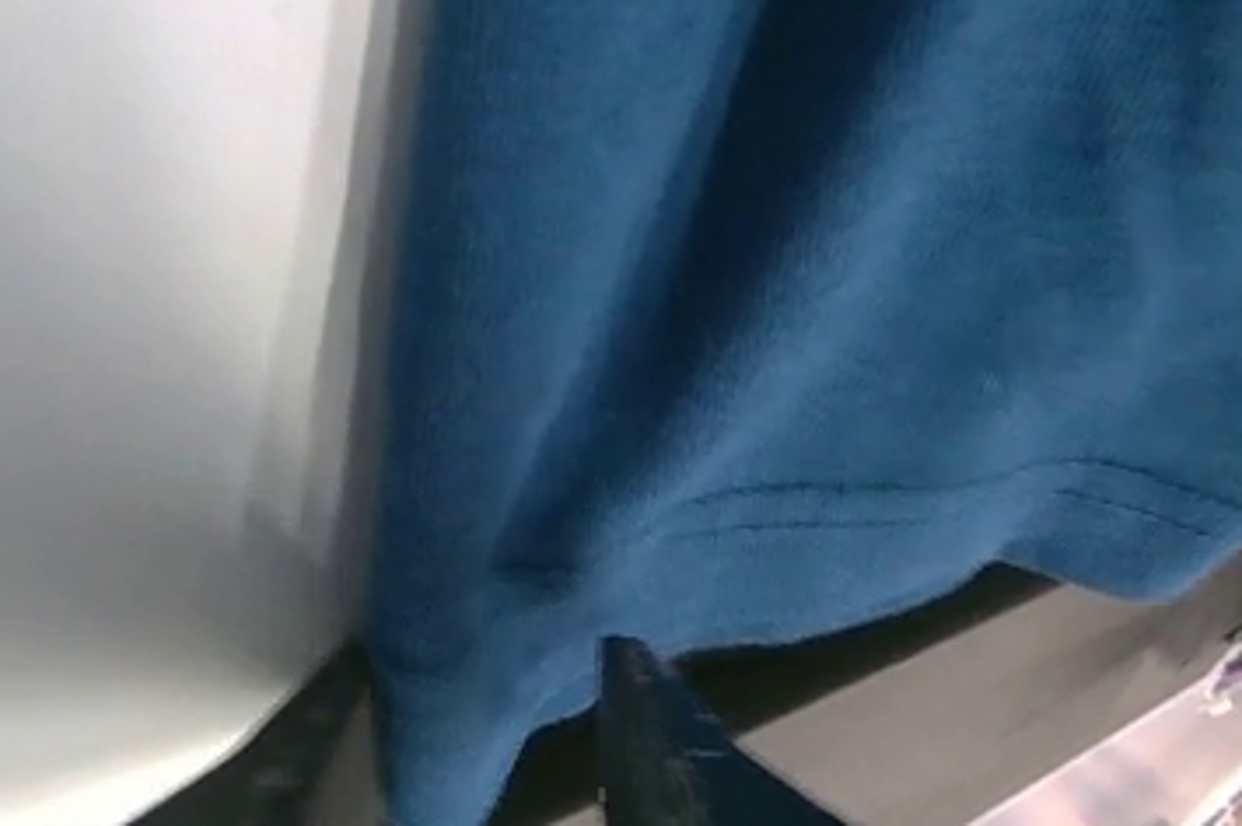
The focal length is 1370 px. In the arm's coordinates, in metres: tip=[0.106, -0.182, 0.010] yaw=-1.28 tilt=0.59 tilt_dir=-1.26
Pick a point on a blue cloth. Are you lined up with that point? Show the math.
Blue cloth: at (991, 75)
Going straight down, the gripper lands at: (465, 657)
Gap right in the image ≈ 0.053 m
Gap up in the image ≈ 0.056 m
Image right, in the arm's axes = (cos(yaw), sin(yaw)) = (cos(-1.28), sin(-1.28)) = (0.287, -0.958)
Image up, in the arm's axes = (-sin(yaw), cos(yaw)) = (0.958, 0.287)
Move = gap right * image right + gap up * image up = 0.053 * (0.287, -0.958) + 0.056 * (0.958, 0.287) = (0.069, -0.035) m
Goal = tip + move = (0.106, -0.182) + (0.069, -0.035) = (0.175, -0.217) m
Distance to move = sqrt(0.069^2 + (-0.035)^2) = 0.077 m
Lined up (within 0.02 m)? 0.077 >= 0.02, so no
